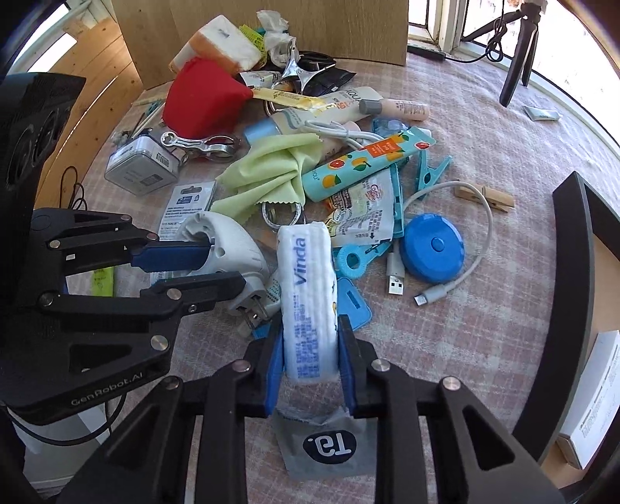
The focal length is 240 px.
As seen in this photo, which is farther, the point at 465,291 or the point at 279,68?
the point at 279,68

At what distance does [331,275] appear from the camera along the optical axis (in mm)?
106

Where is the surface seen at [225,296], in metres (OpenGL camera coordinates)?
(-0.049, -0.022, -0.131)

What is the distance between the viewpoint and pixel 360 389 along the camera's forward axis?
0.238ft

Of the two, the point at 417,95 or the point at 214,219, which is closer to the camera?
the point at 214,219

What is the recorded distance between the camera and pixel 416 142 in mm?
148

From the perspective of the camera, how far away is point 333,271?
10.7 centimetres

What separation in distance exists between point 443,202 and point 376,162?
69mm

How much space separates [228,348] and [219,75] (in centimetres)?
26.3

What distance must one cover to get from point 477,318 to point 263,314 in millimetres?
156

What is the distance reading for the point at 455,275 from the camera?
15.3cm

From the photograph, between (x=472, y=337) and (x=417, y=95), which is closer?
(x=472, y=337)

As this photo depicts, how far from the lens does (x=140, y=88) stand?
1.131 feet

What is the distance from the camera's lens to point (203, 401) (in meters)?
0.06

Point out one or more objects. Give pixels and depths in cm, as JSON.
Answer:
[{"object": "tissue pack", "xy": [308, 287], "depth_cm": 10.3}]

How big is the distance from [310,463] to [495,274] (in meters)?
0.20

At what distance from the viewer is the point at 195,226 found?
0.14m

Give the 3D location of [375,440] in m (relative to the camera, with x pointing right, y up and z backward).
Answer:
(0.045, -0.127, -0.127)
